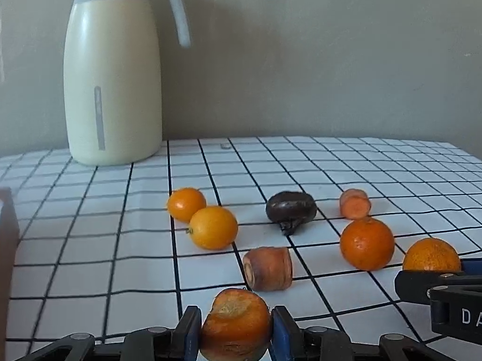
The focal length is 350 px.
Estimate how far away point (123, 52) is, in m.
0.364
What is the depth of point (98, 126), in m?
0.391
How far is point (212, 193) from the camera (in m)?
0.365
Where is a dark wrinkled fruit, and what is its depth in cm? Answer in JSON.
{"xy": [287, 209], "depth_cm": 28.8}
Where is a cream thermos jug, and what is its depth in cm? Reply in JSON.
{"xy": [110, 65], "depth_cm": 36.4}
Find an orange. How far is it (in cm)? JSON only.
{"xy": [366, 241], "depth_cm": 24.1}
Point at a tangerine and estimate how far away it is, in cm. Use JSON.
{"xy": [186, 201], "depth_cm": 29.5}
